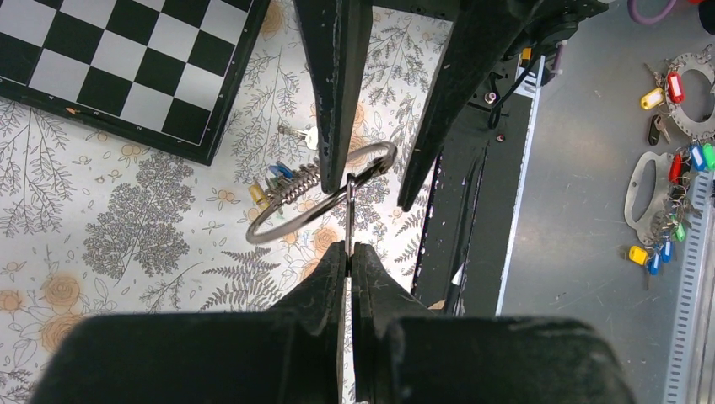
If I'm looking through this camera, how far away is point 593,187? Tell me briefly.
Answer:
That's 0.521 m.
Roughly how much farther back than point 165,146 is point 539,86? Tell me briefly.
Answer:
Close to 0.155 m.
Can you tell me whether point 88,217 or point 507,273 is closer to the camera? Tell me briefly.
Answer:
Point 88,217 is nearer the lens.
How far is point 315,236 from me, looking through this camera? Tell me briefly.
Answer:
Roughly 0.400 m from the viewpoint.
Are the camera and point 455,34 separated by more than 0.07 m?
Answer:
Yes.
